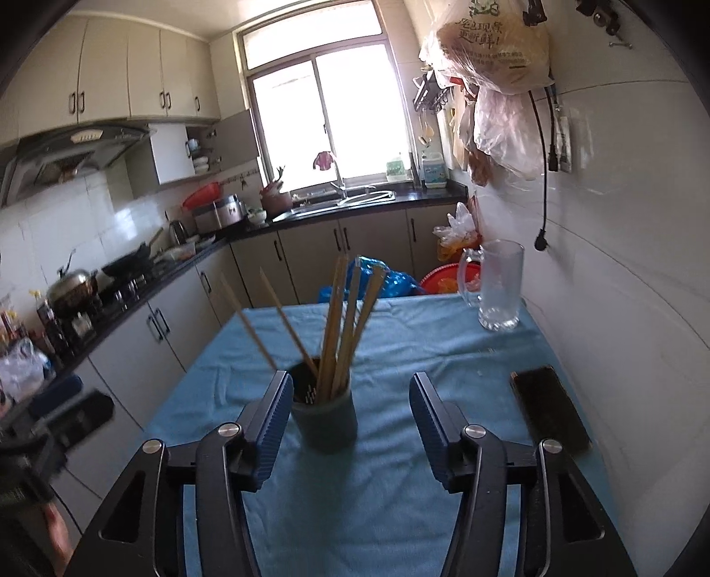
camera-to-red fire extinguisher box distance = Not in view
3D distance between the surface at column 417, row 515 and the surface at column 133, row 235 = 77.2 inches
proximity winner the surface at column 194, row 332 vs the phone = The phone
